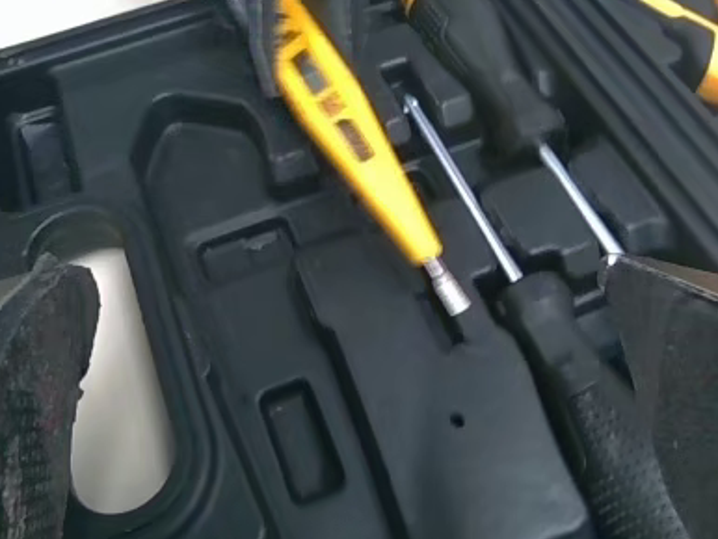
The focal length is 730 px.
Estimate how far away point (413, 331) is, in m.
0.184
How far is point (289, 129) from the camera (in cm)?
22.0
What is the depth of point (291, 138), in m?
0.219
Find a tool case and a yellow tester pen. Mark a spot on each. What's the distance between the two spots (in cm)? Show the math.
Tool case: at (369, 495), depth: about 16.9 cm
Yellow tester pen: at (320, 86), depth: about 20.9 cm
Gap across the image: about 10.2 cm
Depth gap = 20.9 - 16.9 = 4.0 cm
Straight-line distance = sqrt(gap across the image^2 + depth gap^2) = sqrt(10.2^2 + 4.0^2) = 11.0 cm
